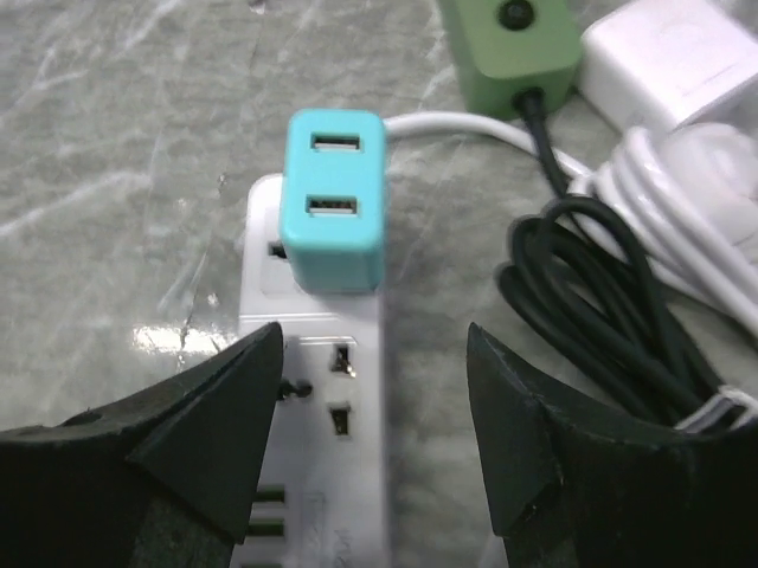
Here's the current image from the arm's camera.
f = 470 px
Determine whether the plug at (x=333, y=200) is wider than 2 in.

No

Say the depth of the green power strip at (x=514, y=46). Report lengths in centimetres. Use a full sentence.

The distance between the lens and the green power strip at (x=514, y=46) is 19.2 cm.

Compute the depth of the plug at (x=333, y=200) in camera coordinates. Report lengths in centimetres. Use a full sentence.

The z-distance from the camera to the plug at (x=333, y=200) is 12.6 cm.

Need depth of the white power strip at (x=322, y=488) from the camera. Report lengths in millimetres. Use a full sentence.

The camera sees the white power strip at (x=322, y=488) at a depth of 135 mm.

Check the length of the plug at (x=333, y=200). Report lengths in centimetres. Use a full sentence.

At full length, the plug at (x=333, y=200) measures close to 5.4 cm.

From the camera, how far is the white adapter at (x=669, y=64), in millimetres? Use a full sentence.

The estimated depth of the white adapter at (x=669, y=64) from the camera is 181 mm.

